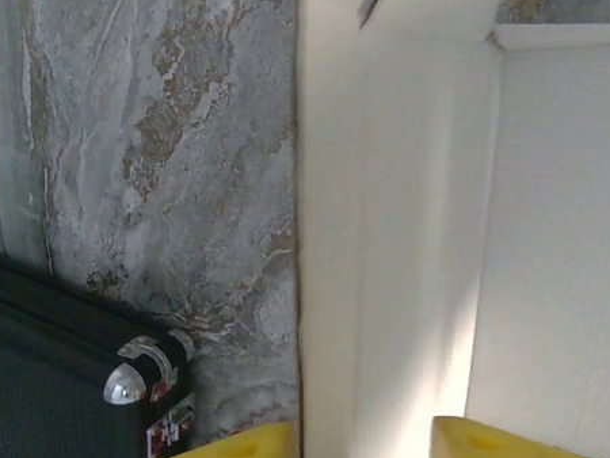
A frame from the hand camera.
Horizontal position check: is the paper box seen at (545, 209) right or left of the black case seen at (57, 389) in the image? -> Right.
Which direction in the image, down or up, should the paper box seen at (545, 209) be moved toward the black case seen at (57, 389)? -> Down.
